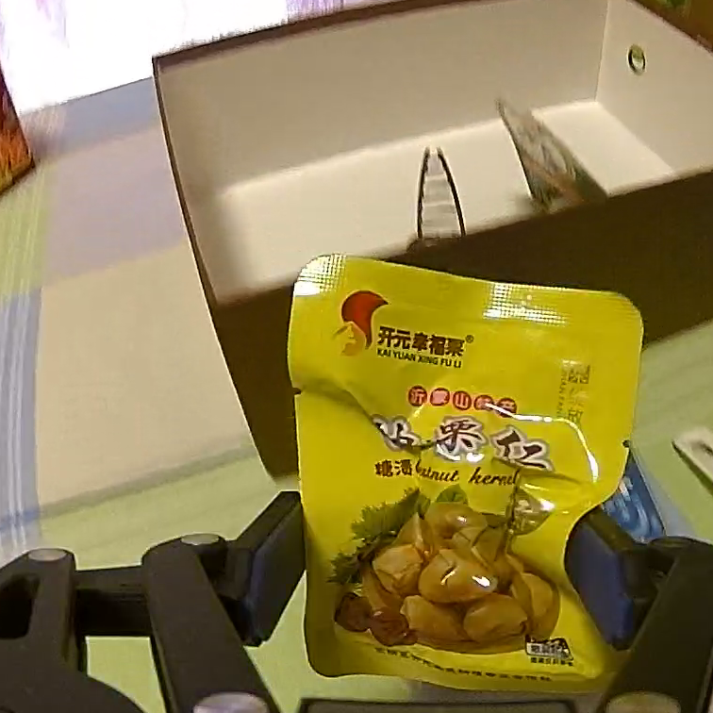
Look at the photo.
Which object lies further away from the lens, the yellow snack pouch at x=464, y=417 or the brown box at x=297, y=132? Answer in a sentence. -> Of the yellow snack pouch at x=464, y=417 and the brown box at x=297, y=132, the one sitting further away is the brown box.
I'd like to know the width of the yellow snack pouch at x=464, y=417. Answer in a sentence. -> To grasp the yellow snack pouch at x=464, y=417, the gripper must open about 69 mm.
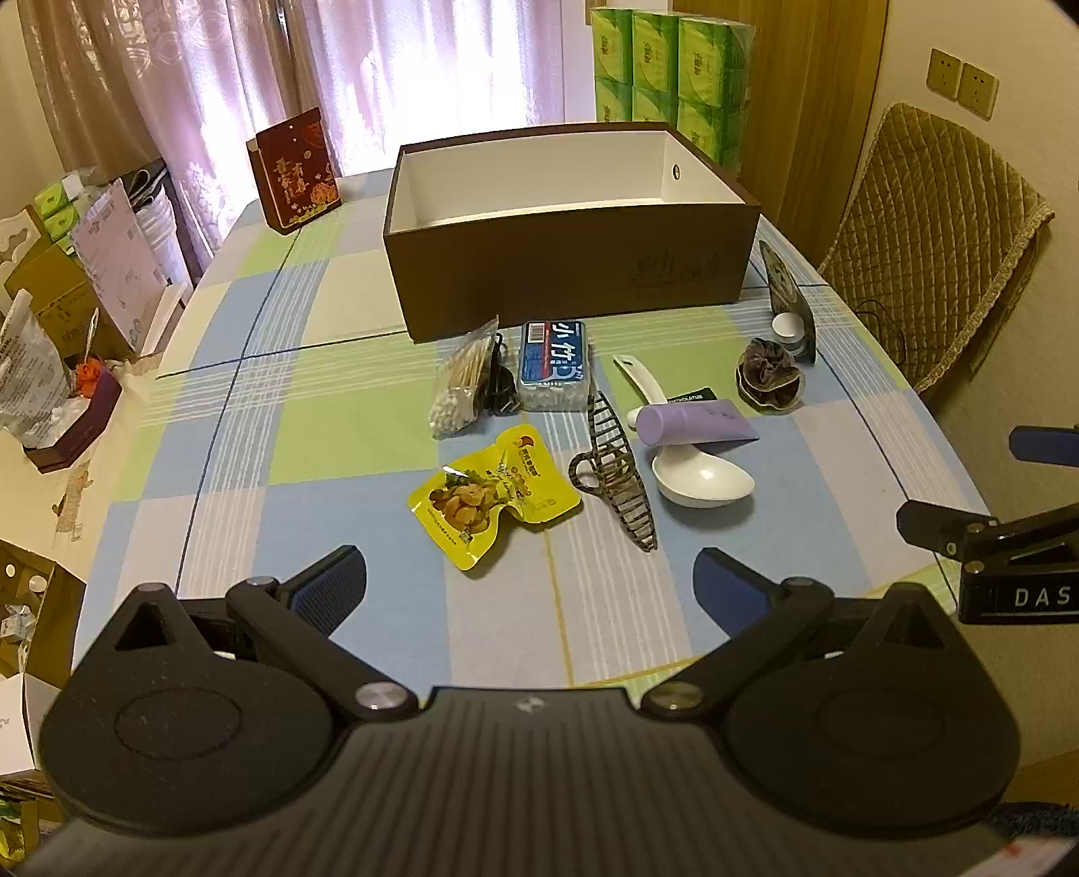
I'd like to know the width of the purple tube at x=676, y=421. Answer in a sentence. -> To grasp the purple tube at x=676, y=421, the gripper must open about 29 mm.
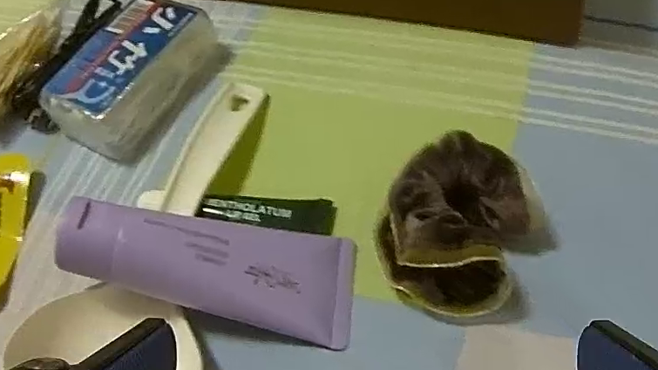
I'd like to know the width of the matte lilac tube at x=280, y=281. Answer in a sentence. -> To grasp the matte lilac tube at x=280, y=281, the gripper must open about 33 mm.
